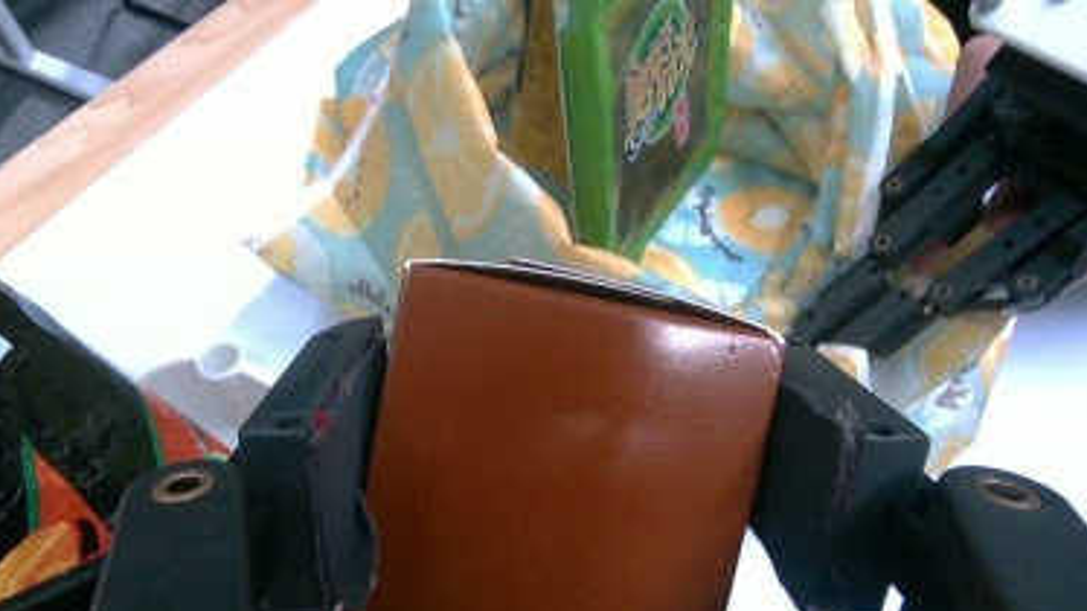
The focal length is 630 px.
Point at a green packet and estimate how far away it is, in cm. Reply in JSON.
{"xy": [640, 48], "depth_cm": 21.7}
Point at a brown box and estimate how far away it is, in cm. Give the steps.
Pixel: (582, 394)
Endpoints: (372, 469), (741, 537)
Size in the image = √((741 − 372)² + (537 − 469)²) = 375 px
Actual size ≈ 5.0 cm
Depth = focal length × actual size ÷ size in the image = 630 × 5.0 ÷ 375 = 8.4 cm
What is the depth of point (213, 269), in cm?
28.8
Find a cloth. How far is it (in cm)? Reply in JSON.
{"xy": [838, 80], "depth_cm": 27.2}
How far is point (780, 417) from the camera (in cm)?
8.4
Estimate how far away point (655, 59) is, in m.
0.229
